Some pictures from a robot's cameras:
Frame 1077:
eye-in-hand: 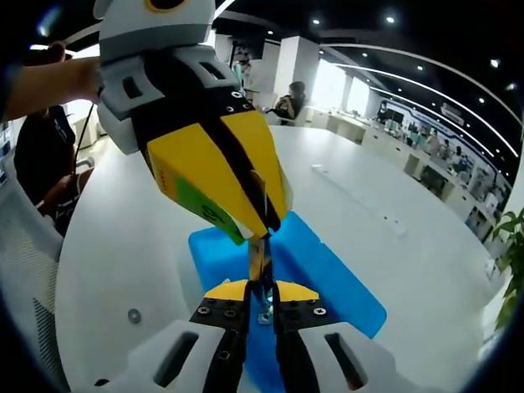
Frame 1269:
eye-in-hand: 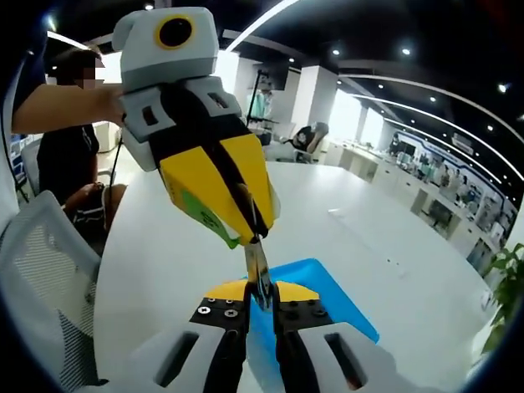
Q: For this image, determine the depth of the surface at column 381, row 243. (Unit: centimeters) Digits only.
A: 40.2
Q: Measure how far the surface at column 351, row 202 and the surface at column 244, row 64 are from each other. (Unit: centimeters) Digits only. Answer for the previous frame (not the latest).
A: 193.8
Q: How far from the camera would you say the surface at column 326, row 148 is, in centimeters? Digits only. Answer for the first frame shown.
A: 66.4
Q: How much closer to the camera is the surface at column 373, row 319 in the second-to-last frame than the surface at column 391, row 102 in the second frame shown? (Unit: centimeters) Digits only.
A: 341.6
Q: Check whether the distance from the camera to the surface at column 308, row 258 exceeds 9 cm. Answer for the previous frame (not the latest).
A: yes
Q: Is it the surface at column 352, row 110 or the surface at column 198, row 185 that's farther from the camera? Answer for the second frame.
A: surface at column 352, row 110
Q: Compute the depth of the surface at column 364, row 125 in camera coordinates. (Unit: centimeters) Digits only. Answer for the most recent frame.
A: 431.0
